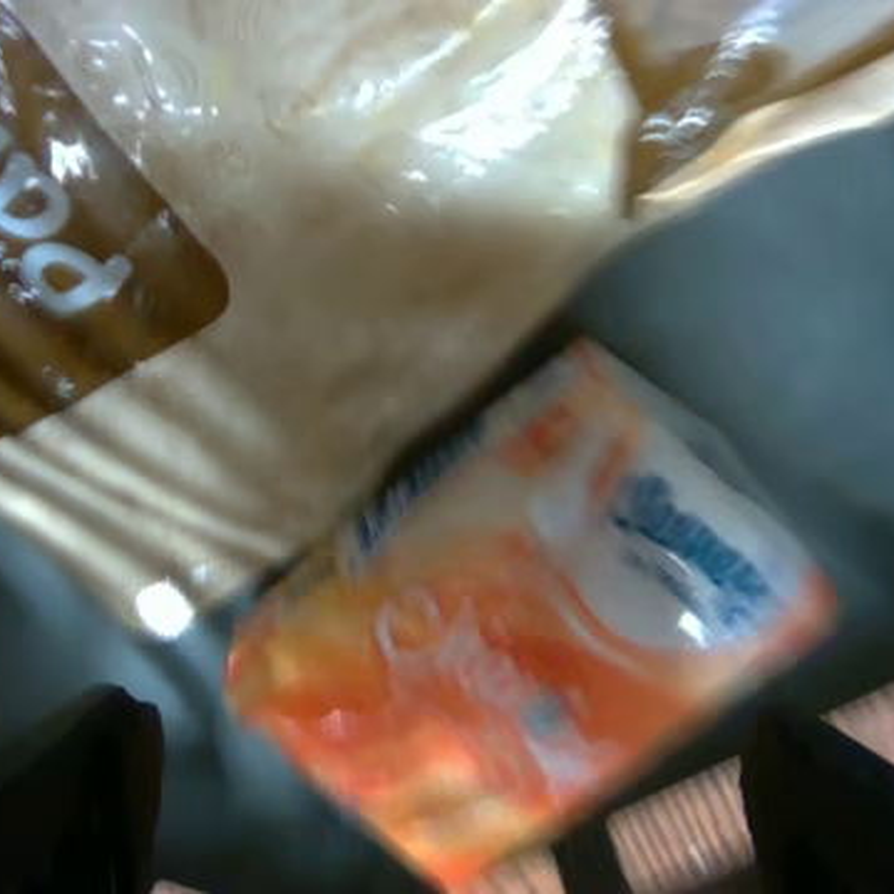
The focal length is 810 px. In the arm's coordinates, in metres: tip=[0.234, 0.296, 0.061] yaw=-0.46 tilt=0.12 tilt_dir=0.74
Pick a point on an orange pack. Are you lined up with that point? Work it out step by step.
Orange pack: pixel (564, 592)
Where the gripper would land: (430, 662)
Offset right in the picture ≈ 0.017 m
Offset up in the picture ≈ 0.011 m
Picture right, in the arm's axes = (cos(yaw), sin(yaw)) = (cos(-0.46), sin(-0.46)) = (0.896, -0.444)
Picture up, in the arm's axes = (-sin(yaw), cos(yaw)) = (0.444, 0.896)
Move = offset right * picture right + offset up * picture up = 0.017 * (0.896, -0.444) + 0.011 * (0.444, 0.896) = (0.020, 0.002) m
New position = tip + move = (0.234, 0.296) + (0.020, 0.002) = (0.254, 0.298) m
Length of the move = sqrt(0.020^2 + 0.002^2) = 0.02010 m
Lined up (within 0.02 m)? 0.02010 >= 0.02, so no
